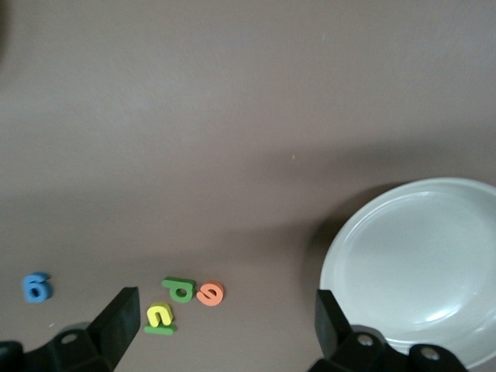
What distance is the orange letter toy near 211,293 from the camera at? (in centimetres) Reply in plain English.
Seen from the camera, the orange letter toy near 211,293 lies at a depth of 31.1cm.
